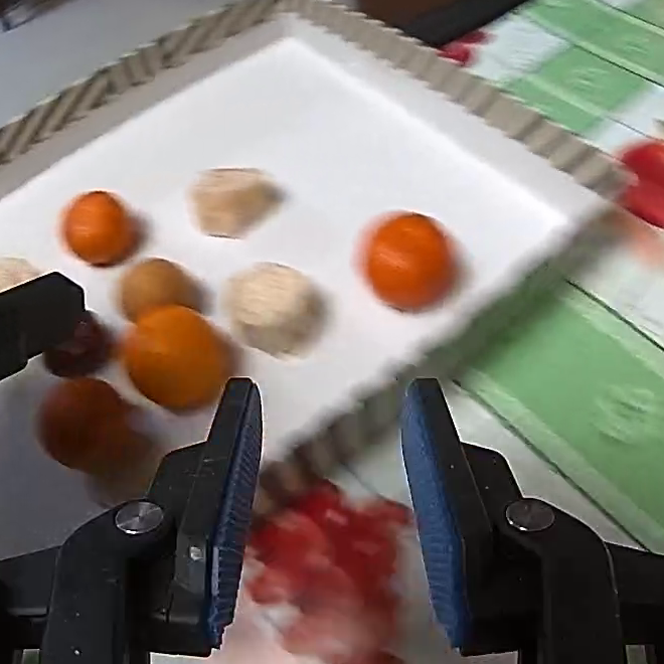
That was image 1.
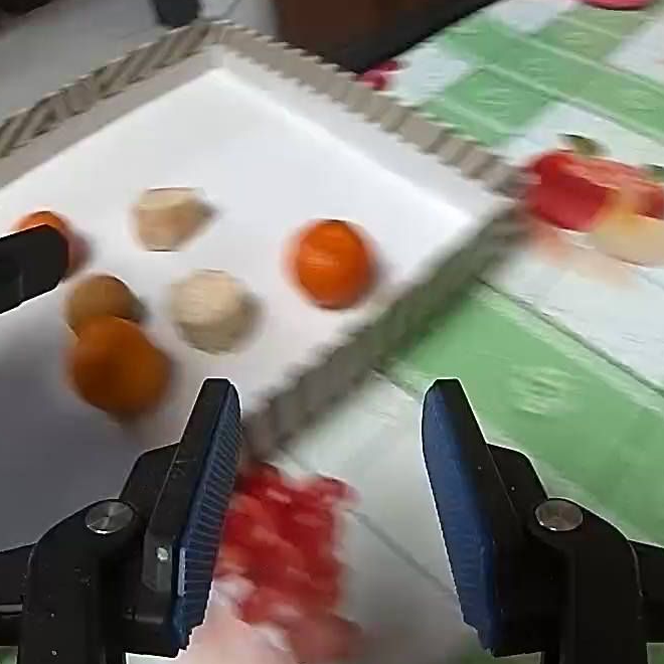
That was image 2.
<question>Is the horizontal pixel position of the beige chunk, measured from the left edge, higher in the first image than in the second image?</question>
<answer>Yes.</answer>
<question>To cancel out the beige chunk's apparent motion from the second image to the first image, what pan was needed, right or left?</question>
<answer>Right.</answer>
